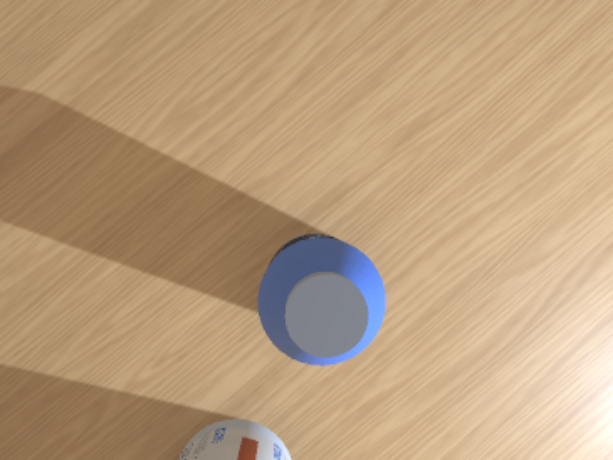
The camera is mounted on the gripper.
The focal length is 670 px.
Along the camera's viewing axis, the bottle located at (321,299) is 23.9 cm out.
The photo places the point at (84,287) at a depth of 36.8 cm.
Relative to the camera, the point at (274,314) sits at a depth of 26.5 cm.
